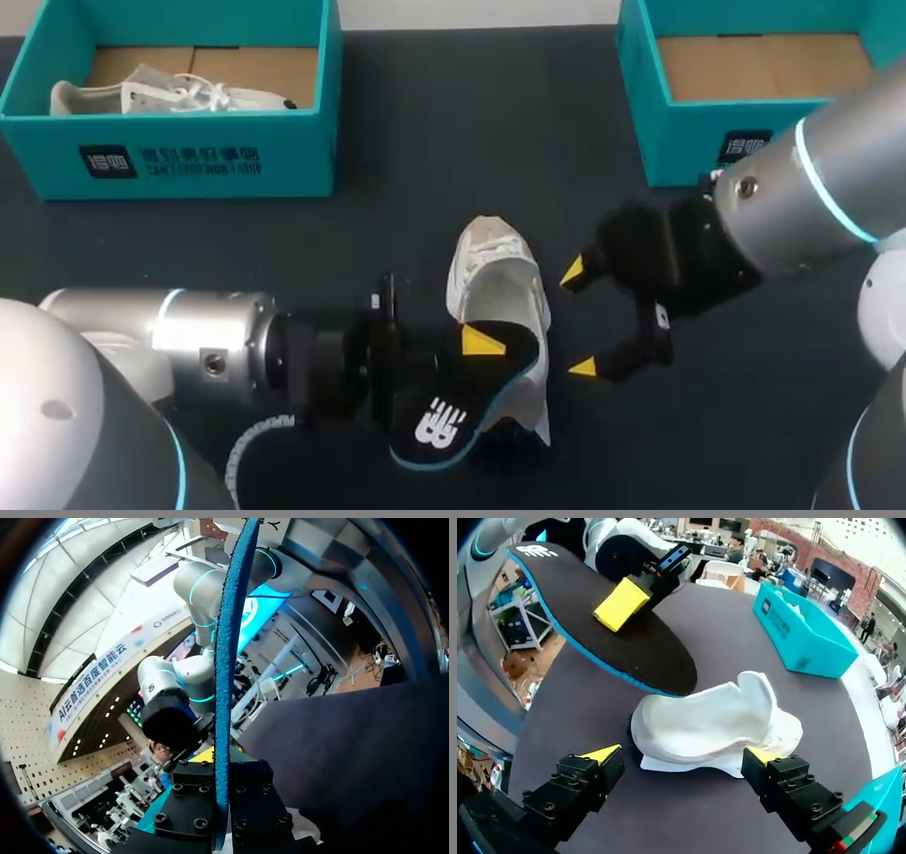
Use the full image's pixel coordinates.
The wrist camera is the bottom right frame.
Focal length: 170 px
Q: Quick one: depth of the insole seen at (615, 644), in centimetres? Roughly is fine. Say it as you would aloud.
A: Ten centimetres.
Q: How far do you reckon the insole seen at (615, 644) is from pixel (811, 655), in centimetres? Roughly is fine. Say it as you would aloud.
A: Forty-seven centimetres.
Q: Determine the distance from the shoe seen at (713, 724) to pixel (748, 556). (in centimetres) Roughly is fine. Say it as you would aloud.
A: Five hundred forty-six centimetres.
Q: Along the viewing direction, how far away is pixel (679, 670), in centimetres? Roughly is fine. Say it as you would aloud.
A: Fourteen centimetres.
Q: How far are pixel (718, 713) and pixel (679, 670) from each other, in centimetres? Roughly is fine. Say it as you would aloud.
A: Ten centimetres.
